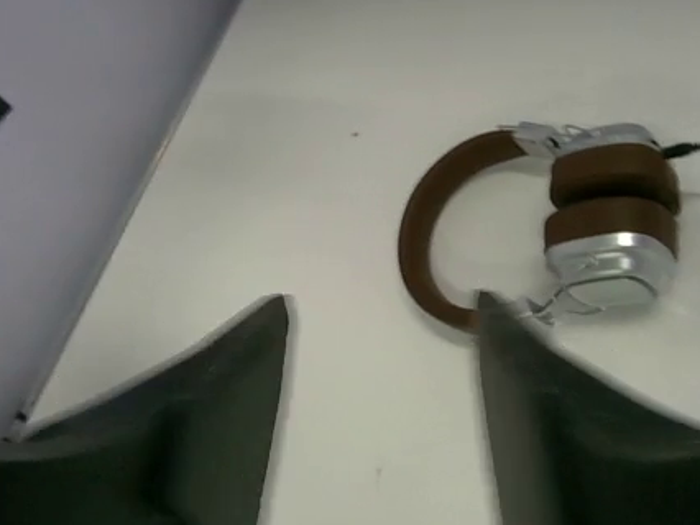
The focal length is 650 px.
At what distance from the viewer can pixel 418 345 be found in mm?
472

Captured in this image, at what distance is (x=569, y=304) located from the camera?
395 millimetres

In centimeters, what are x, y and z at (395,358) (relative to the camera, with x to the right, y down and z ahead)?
(3.4, 7.0, 48.0)

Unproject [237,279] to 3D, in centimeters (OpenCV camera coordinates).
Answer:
(-10.3, 1.5, 61.2)

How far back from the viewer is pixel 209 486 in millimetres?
90

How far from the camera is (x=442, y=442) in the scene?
0.43m

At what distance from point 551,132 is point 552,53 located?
11.8 centimetres

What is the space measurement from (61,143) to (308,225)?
13.42 inches

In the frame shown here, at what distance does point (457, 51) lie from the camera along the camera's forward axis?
560 mm

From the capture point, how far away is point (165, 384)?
9.6cm

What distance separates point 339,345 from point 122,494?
452mm

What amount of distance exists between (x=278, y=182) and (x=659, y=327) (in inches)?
14.78

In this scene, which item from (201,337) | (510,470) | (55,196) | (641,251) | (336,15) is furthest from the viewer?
(55,196)

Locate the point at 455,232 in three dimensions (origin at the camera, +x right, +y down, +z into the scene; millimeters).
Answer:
(81, -23, 489)

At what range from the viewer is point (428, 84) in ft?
1.85

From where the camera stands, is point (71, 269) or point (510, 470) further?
point (71, 269)

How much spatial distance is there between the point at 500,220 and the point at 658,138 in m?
0.12

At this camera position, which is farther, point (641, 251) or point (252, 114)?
point (252, 114)

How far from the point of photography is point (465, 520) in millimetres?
405

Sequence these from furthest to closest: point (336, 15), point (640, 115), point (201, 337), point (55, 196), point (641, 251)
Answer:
1. point (55, 196)
2. point (336, 15)
3. point (201, 337)
4. point (640, 115)
5. point (641, 251)

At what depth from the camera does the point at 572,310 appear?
40.7 cm

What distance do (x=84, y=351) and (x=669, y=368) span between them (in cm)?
57.0

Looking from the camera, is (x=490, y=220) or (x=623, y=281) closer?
(x=623, y=281)
